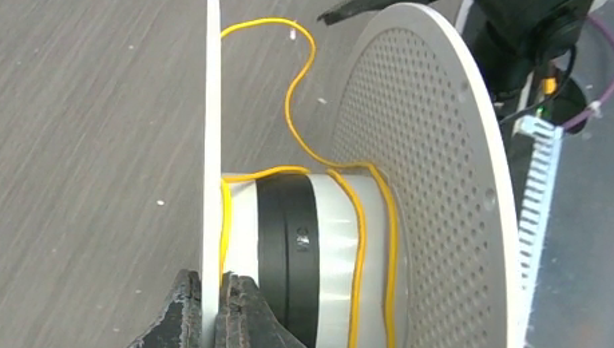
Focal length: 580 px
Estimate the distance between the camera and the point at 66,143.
About 49.8 centimeters.
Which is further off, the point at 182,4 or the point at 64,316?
The point at 182,4.
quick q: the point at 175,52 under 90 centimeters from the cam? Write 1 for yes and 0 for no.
1
